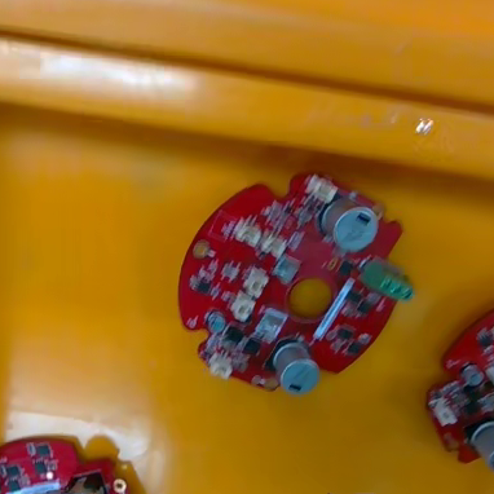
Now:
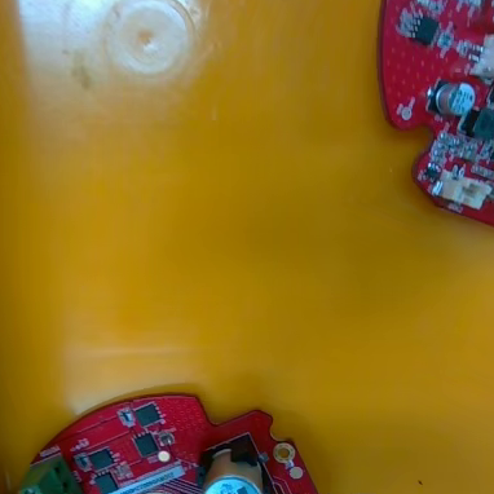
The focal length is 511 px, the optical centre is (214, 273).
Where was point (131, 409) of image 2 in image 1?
[34, 444]
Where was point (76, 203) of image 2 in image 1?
[16, 329]
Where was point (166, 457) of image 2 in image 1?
[50, 476]
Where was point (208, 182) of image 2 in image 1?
[91, 331]
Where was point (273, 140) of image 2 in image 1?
[129, 315]
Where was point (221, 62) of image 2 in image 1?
[104, 272]
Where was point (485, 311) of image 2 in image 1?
[248, 424]
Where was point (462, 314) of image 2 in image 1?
[234, 424]
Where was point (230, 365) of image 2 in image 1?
[95, 430]
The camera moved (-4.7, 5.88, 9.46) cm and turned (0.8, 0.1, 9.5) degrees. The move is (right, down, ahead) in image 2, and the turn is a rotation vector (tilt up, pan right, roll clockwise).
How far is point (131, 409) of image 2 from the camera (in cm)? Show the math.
Same point in image 1: (34, 444)
Lens distortion: small
Without the rotation = (34, 444) rotated by (-0.8, -0.1, -9.5) degrees = (64, 480)
Parallax in y = 480 − 409 = 71 px
Pixels from centre = 480 − 273 = 207 px
Depth = (focal length × move down − pixels from centre × move ahead) ÷ parallax = (511 × 5.88 − 207 × 9.46) ÷ 71 = (3004.68 − 1958.22) ÷ 71 = 1046.46 ÷ 71 = 14.7 cm
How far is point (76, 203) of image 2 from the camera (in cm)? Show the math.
Same point in image 1: (16, 329)
Lens distortion: small
Without the rotation = (16, 329) rotated by (-0.8, -0.1, -9.5) degrees = (27, 368)
Parallax in y = 368 − 203 = 165 px
Pixels from centre = 368 − 273 = 95 px
Depth = (focal length × move down − pixels from centre × move ahead) ÷ parallax = (511 × 5.88 − 95 × 9.46) ÷ 165 = (3004.68 − 898.7) ÷ 165 = 2105.98 ÷ 165 = 12.8 cm
